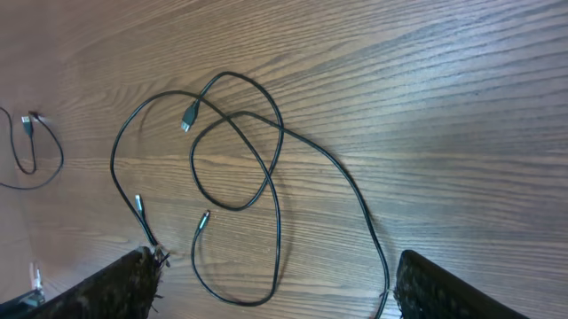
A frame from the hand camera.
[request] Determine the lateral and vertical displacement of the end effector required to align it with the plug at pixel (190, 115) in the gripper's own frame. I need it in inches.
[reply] Left by 5.3 in, then down by 1.8 in
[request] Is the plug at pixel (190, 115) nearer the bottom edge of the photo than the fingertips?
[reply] No
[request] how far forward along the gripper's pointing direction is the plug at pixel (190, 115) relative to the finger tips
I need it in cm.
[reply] 33.2 cm
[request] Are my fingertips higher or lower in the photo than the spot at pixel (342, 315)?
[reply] Higher
